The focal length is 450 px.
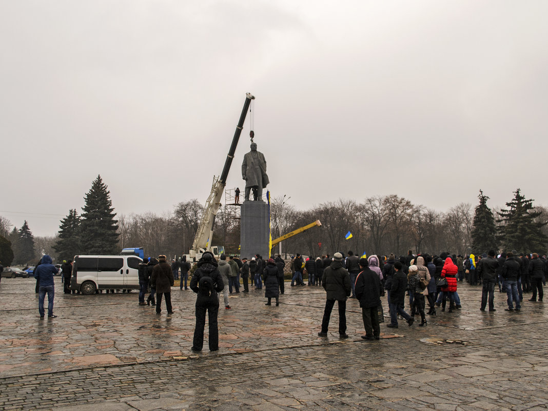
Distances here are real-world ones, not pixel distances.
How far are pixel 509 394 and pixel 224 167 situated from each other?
2927 centimetres

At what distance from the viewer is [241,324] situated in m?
11.1

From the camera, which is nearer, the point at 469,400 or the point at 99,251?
the point at 469,400

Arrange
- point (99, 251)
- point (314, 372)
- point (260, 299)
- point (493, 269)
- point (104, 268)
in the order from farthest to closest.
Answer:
1. point (99, 251)
2. point (104, 268)
3. point (260, 299)
4. point (493, 269)
5. point (314, 372)

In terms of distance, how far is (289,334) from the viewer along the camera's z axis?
31.7 ft

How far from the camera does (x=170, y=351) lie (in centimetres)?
786

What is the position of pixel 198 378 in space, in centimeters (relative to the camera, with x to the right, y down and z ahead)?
(-104, 238, 617)

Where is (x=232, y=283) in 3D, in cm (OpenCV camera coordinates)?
(-204, 386, 2221)

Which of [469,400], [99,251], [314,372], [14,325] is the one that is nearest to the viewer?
[469,400]

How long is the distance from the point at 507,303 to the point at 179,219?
67910 mm

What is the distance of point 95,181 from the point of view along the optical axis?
214 feet

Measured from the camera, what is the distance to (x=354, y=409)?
4.80m

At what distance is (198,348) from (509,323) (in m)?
7.94

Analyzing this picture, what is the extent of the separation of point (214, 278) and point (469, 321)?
23.5 ft

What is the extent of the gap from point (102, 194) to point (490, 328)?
61749 mm

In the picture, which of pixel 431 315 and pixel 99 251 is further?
pixel 99 251

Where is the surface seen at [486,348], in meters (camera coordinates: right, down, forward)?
(3.85, 2.59, 8.19)

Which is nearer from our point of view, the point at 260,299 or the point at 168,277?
the point at 168,277

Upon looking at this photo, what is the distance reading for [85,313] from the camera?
13.6m

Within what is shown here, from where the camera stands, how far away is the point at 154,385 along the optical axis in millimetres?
5823

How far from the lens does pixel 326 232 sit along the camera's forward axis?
72925mm

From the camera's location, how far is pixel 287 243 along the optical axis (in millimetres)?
70450

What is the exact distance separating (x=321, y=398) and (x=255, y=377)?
51.8 inches
